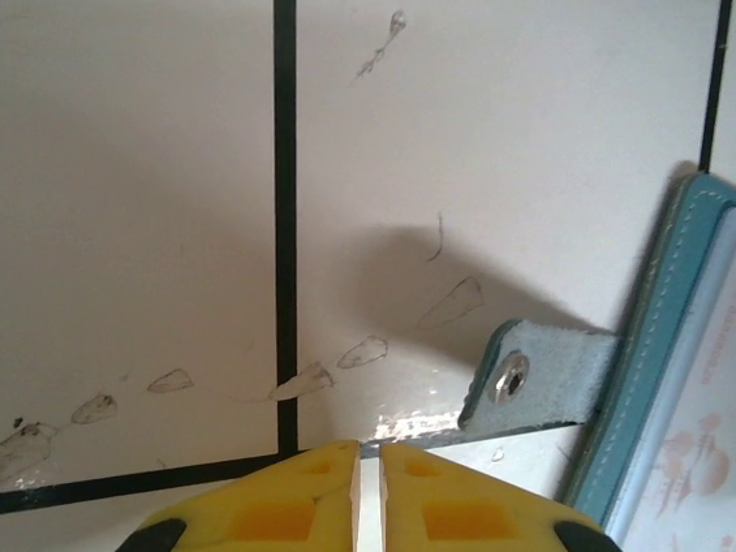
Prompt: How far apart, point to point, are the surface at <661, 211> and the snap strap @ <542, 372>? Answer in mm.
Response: Roughly 47mm

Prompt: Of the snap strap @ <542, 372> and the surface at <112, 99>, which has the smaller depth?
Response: The surface at <112, 99>

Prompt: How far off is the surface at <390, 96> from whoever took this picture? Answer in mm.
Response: Roughly 95mm

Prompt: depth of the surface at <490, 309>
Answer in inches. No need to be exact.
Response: Roughly 4in

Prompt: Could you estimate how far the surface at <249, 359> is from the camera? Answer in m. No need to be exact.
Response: Roughly 0.09m

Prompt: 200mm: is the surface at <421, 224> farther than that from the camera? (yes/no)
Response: No

